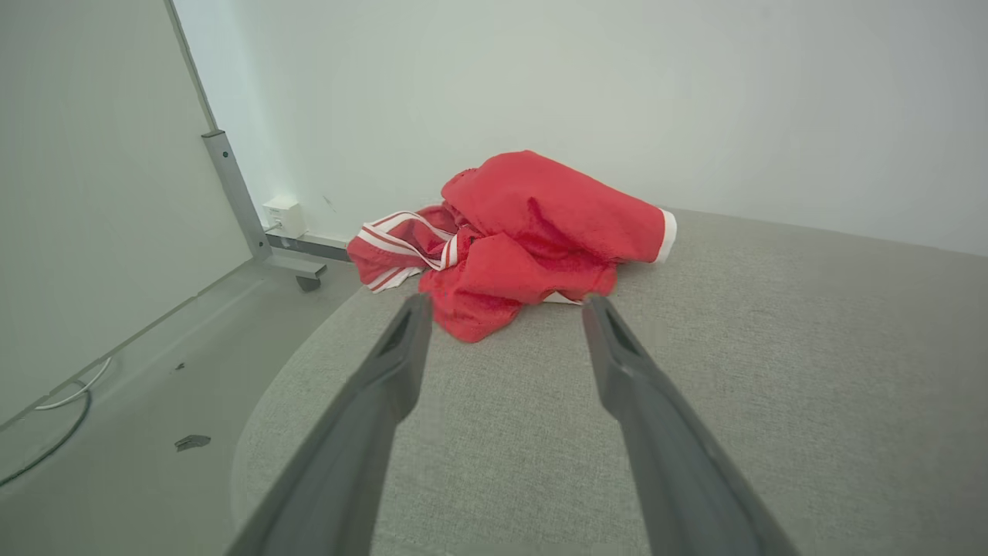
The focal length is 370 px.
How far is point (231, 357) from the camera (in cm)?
75.3
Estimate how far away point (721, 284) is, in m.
0.34
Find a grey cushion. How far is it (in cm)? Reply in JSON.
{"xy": [811, 329], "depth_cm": 29.4}
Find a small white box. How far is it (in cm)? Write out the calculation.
Location: (282, 209)
Edges: (277, 197), (290, 237)
Size in pixels = sqrt((290 - 277)^2 + (237 - 197)^2) = 42 px
Real size: about 10.5 cm
Distance from the camera = focal length * real size / size in pixels = 370 * 10.5 / 42 = 92.5 cm
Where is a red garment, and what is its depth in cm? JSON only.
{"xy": [529, 232], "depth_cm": 32.4}
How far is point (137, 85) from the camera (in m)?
0.62
